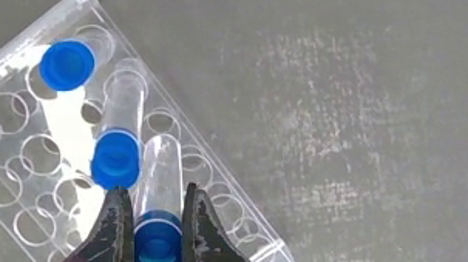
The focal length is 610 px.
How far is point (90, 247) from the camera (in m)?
0.104
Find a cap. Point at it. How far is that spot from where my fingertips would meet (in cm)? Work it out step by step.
Where the fingertips would meet: pixel (165, 202), depth ≈ 14.9 cm
Cap: pixel (68, 60), depth ≈ 15.5 cm
Ahead = object depth - fingertip depth = 15.5 - 14.9 = 0.6 cm
Right of the fingertips ≈ -2.5 cm
Down from the fingertips ≈ -3.5 cm
Total distance = √(ahead² + right² + down²) = √(0.6² + (-2.5)² + (-3.5)²) = 4.3 cm
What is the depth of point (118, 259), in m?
0.101
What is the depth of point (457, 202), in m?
0.254
